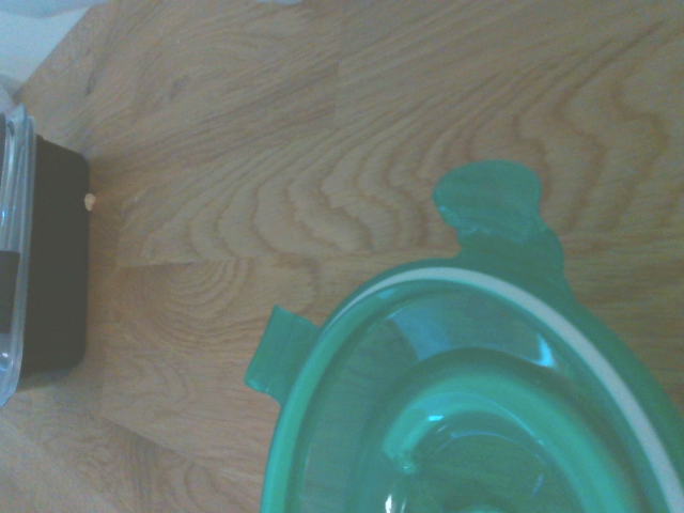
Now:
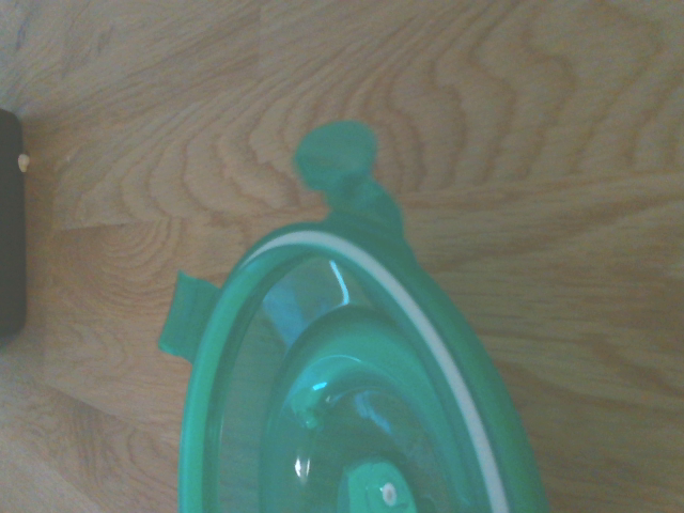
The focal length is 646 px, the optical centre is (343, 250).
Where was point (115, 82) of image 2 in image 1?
[187, 128]
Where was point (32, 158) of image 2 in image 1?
[98, 198]
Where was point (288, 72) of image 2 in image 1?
[364, 122]
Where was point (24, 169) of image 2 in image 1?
[89, 208]
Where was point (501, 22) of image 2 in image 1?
[588, 81]
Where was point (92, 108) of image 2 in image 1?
[162, 151]
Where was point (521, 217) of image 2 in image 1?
[609, 268]
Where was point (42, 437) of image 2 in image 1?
[95, 470]
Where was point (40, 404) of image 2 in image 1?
[94, 437]
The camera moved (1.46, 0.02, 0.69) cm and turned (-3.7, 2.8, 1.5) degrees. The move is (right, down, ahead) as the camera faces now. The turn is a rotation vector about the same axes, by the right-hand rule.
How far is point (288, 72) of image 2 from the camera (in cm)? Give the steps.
Same point in image 1: (364, 122)
Lens distortion: small
With the camera's turn undone = (364, 122) rotated by (3.7, -2.8, -1.5) degrees = (329, 78)
Parallax in x = 329 - 288 = 41 px
Pixels from centre = 329 - 343 = -14 px
Depth = (focal length * move right - pixels from centre * move ahead) / parallax = (646 * 1.46 - (-14) * 0.69) / 41 = (943.16 - (-9.66)) / 41 = 952.82 / 41 = 23.2 cm
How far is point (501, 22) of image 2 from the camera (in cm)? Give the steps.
Same point in image 1: (588, 81)
Lens distortion: small
With the camera's turn undone = (588, 81) rotated by (3.7, -2.8, -1.5) degrees = (552, 33)
Parallax in x = 552 - 501 = 51 px
Pixels from centre = 552 - 343 = 209 px
Depth = (focal length * move right - pixels from centre * move ahead) / parallax = (646 * 1.46 - 209 * 0.69) / 51 = (943.16 - 144.21) / 51 = 798.95 / 51 = 15.7 cm
